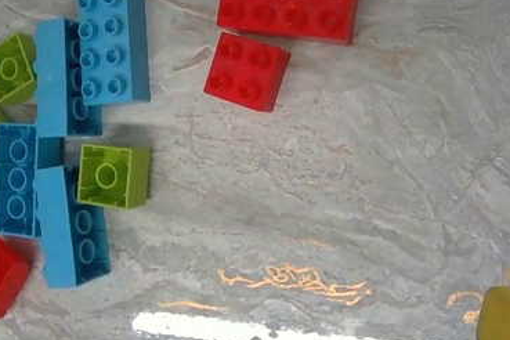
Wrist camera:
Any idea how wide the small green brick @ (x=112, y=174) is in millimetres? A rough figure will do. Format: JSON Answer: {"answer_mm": 37}
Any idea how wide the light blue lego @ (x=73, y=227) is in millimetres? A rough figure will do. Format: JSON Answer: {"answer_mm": 35}
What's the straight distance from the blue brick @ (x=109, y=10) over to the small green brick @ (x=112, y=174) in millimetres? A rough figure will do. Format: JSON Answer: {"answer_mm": 89}
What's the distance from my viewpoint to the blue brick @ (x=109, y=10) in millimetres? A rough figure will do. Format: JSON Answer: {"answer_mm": 290}
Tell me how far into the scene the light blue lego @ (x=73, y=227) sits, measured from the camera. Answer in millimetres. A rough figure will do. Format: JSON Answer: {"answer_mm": 286}
